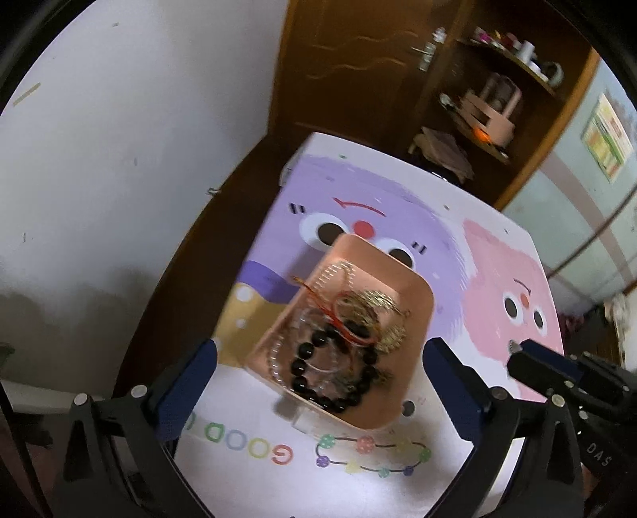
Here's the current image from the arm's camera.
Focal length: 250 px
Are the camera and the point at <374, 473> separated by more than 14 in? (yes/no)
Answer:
no
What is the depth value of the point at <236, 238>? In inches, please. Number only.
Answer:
41.6
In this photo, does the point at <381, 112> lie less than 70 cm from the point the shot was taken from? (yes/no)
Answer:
no
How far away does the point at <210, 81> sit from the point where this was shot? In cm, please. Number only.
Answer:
62.1
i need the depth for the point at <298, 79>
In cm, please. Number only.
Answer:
113.8
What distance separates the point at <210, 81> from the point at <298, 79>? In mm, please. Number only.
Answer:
748
